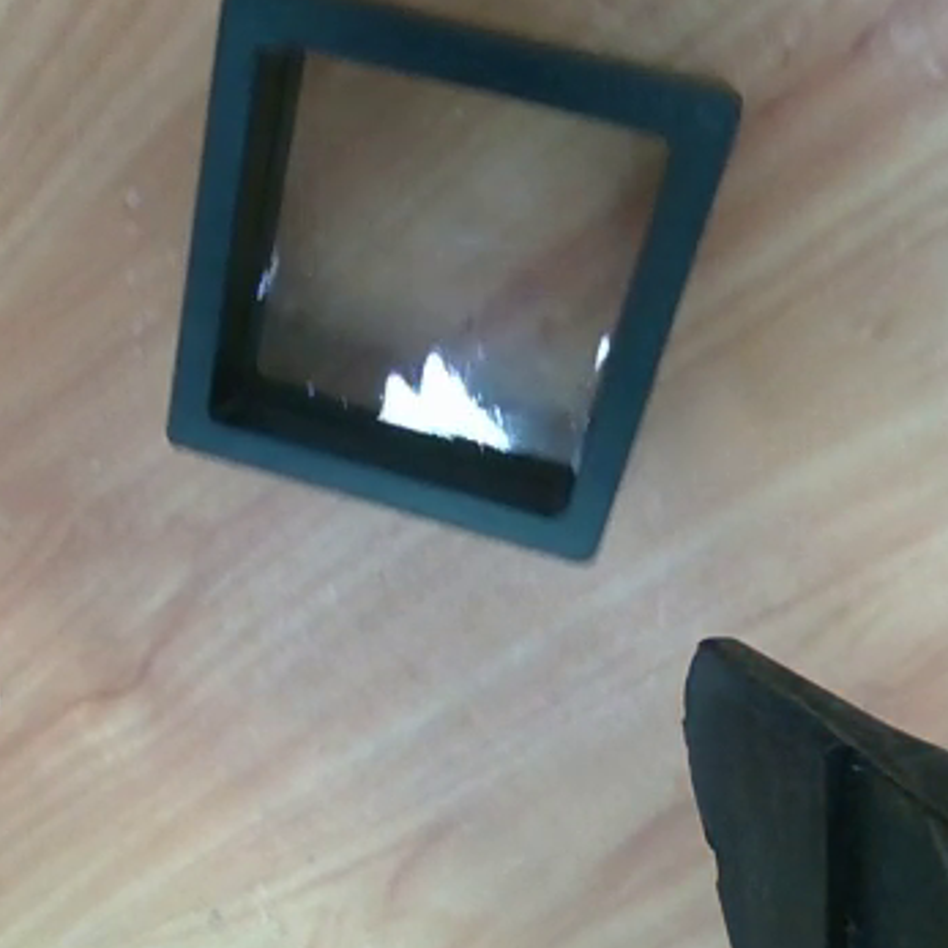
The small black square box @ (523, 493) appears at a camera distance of 18.0 centimeters.
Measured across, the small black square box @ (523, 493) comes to 6.8 centimeters.
